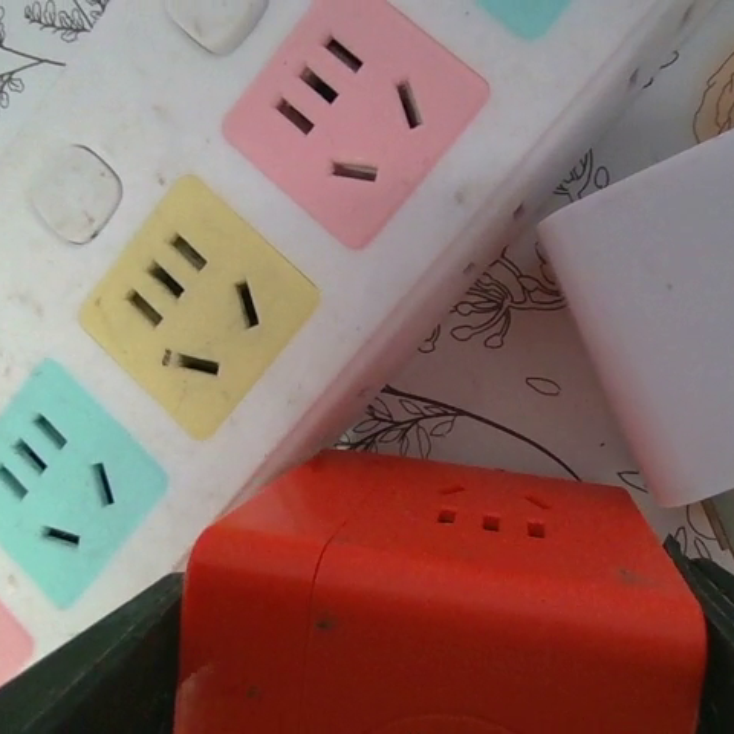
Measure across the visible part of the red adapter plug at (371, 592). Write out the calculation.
Actual span ≈ 6.0 cm
Edge pixels: (184, 592), (690, 592)
Span in the image = 690 - 184 = 506 px
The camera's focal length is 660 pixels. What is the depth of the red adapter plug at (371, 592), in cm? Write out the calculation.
Distance = focal length × actual span / span in the image = 660 × 6.0 / 506 = 7.8 cm
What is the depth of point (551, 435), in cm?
13.1
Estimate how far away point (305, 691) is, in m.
0.077
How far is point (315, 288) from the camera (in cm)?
10.8
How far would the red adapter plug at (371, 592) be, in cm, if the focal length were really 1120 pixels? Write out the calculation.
Distance = focal length × actual span / span in the image = 1120 × 6.0 / 506 = 13.3 cm
